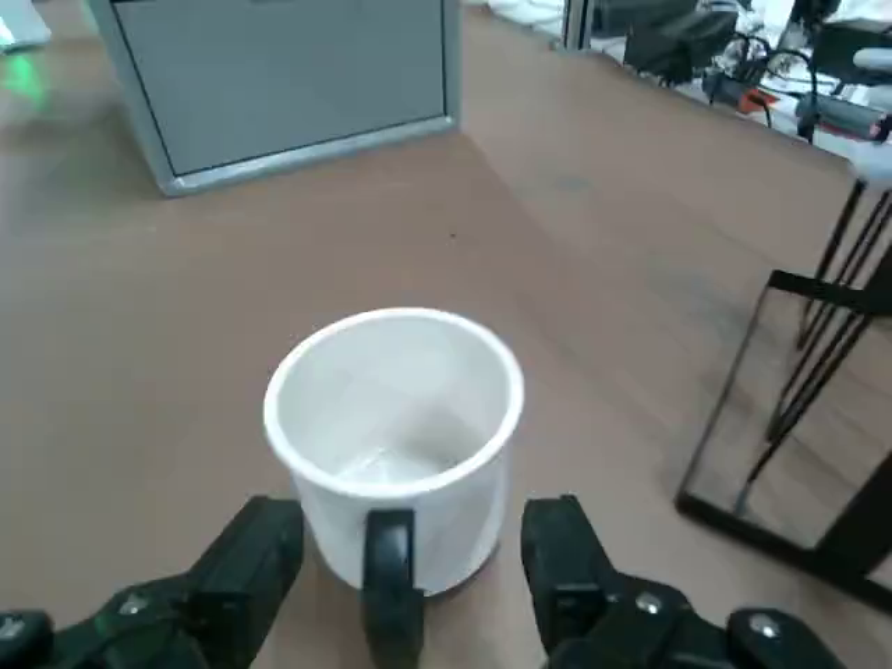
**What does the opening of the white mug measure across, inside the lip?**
Around 9 cm.

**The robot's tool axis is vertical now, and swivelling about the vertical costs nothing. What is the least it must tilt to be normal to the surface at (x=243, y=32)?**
Around 89 deg.

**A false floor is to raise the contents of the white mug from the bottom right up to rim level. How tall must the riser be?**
Around 8 cm.

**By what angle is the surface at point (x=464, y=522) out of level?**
Around 88 deg.

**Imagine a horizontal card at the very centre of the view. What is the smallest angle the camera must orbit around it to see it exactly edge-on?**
Around 40 deg.

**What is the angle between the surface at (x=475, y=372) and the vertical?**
Around 8 deg.

